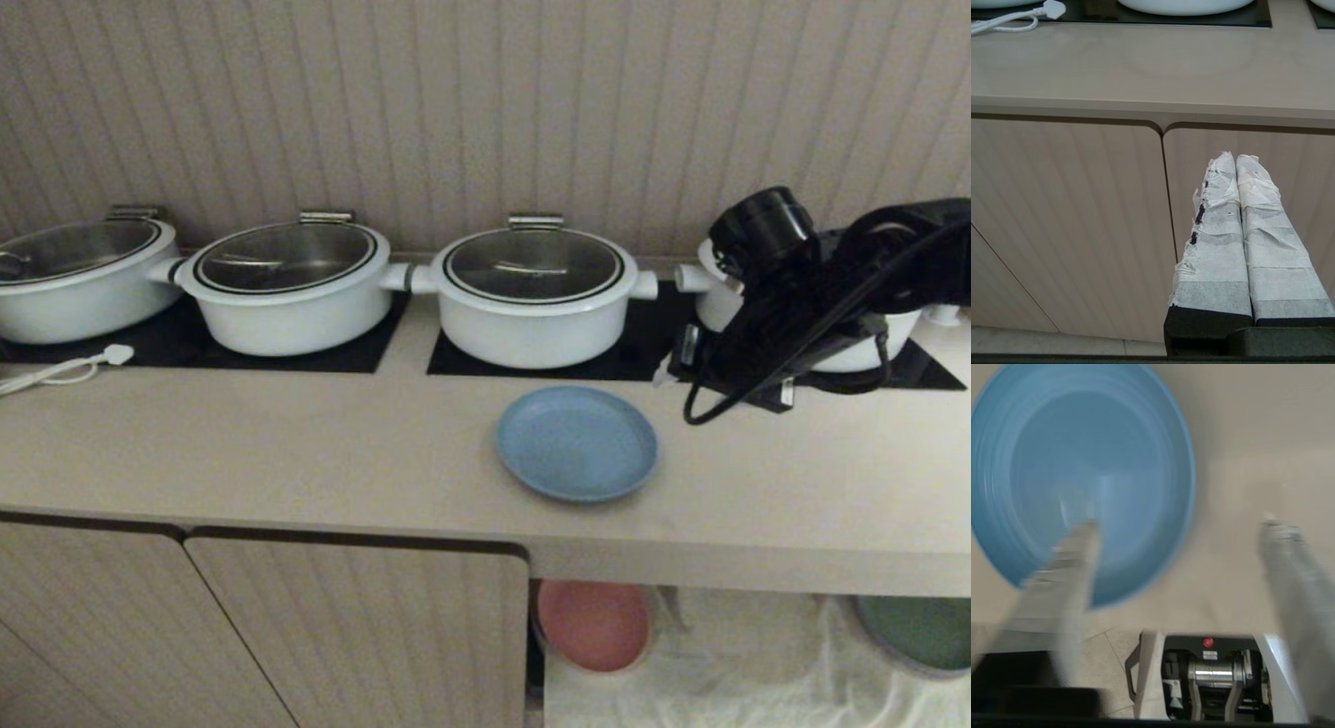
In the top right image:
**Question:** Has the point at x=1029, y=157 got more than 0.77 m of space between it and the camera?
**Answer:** no

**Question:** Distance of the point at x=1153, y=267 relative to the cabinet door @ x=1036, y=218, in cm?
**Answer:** 25.2 cm

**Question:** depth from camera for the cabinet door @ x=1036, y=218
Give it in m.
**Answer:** 0.663 m

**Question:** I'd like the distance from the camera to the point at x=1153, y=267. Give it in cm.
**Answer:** 71.2 cm

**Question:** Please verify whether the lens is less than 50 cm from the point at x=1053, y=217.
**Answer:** no

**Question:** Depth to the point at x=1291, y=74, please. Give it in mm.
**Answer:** 456 mm

